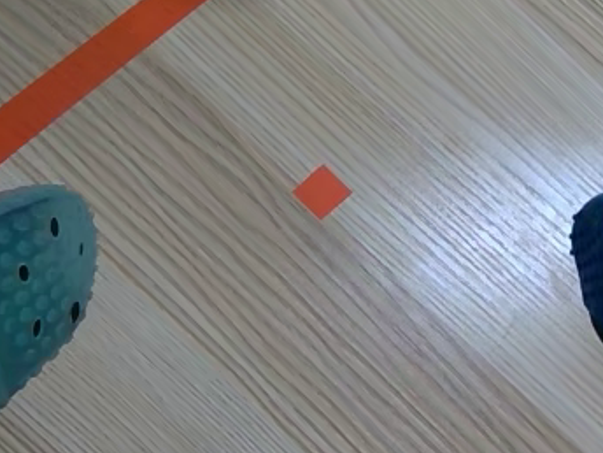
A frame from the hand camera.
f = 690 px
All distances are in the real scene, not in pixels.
- How distant is point (76, 23) from point (205, 348)?
- 16.2 centimetres.
- Quick one: depth of point (305, 51)?
- 33.7 centimetres.
- At what distance from the camera does point (205, 348) appear?
- 30.2 centimetres.
- Are the camera and point (523, 311) more than 10 centimetres apart?
- Yes.
